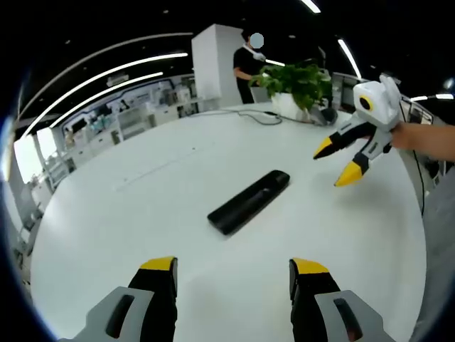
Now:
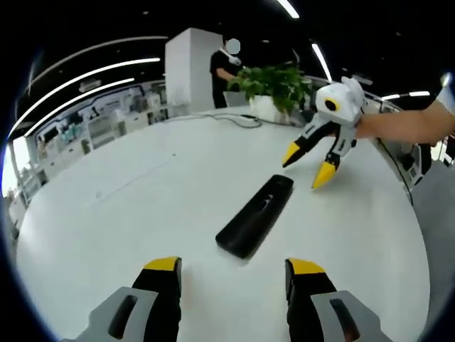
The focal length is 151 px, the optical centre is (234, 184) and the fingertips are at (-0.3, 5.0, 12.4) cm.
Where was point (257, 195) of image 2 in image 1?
[254, 185]
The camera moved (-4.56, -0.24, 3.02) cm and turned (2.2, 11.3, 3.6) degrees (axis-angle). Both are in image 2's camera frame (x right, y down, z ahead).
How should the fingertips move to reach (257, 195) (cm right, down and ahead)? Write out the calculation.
Match in image 1: (254, 185)
Lens distortion: small
Corrected for the turn = (254, 185) rotated by (-2.2, -11.3, -3.6) degrees = (224, 190)
Parallax in x = 224 − 257 = -33 px
Pixels from centre = 224 − 234 = -10 px
Depth = (focal length × move right − pixels from centre × move ahead) ÷ parallax = (151 × (-4.56) − (-10) × 3.02) ÷ (-33) = (-688.56 − (-30.2)) ÷ (-33) = -658.36 ÷ (-33) = 20.0 cm
Right of the camera = (x − centre x) × depth ÷ focal length = (257 − 234) × 20.0 ÷ 151 = 3.0 cm
Down from the camera = (y − centre y) × depth ÷ focal length = (195 − 184) × 20.0 ÷ 151 = 1.5 cm
From the fingertips = (right, down, depth) − fingertips = (3.0, 1.5, 20.0) − (-0.3, 5.0, 12.4) = (3.3, -3.5, 7.6) cm
If I closed now, would that point be between the fingertips? no
